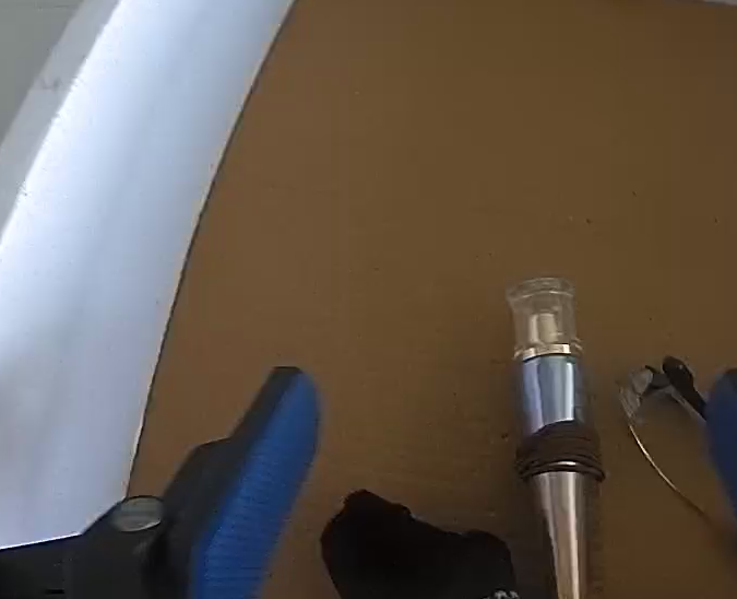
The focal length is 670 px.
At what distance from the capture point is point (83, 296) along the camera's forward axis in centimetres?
16.9

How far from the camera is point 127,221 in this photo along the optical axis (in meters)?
0.185

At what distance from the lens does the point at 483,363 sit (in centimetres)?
19.5

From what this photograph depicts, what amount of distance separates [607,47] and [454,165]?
82 millimetres

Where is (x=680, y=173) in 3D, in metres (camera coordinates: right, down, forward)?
(0.107, -0.042, 0.210)

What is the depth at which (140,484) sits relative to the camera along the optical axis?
0.634ft

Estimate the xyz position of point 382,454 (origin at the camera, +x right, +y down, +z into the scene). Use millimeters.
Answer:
(3, 44, 189)

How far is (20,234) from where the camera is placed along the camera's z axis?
5.41 inches

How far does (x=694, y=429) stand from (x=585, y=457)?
0.044 m

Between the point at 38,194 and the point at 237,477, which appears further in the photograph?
the point at 38,194

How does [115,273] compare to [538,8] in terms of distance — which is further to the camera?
[538,8]

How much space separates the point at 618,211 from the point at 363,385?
0.100m

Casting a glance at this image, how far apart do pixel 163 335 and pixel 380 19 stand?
148 mm

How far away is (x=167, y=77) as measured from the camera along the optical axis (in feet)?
0.621

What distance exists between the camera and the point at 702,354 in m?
0.186

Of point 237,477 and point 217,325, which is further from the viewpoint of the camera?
point 217,325

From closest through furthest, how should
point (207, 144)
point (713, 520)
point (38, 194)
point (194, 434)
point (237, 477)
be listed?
1. point (237, 477)
2. point (38, 194)
3. point (713, 520)
4. point (194, 434)
5. point (207, 144)

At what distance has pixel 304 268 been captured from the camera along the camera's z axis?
0.704 feet

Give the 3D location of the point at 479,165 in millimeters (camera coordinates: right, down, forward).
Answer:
(37, -45, 221)

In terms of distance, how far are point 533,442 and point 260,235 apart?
0.111 metres

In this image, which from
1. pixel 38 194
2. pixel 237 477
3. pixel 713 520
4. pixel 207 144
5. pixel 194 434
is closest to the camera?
pixel 237 477

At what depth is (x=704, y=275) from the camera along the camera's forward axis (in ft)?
0.641

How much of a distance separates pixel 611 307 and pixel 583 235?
2.6 centimetres
